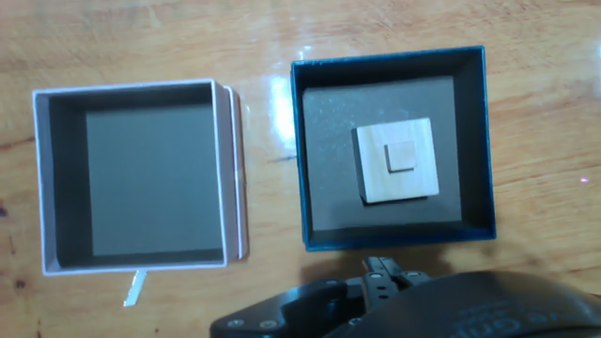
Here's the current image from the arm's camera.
Judging by the image, how wide do you think the pale wooden block seen at [397, 175] is? Report lengths in cm. Just the number.
6.0
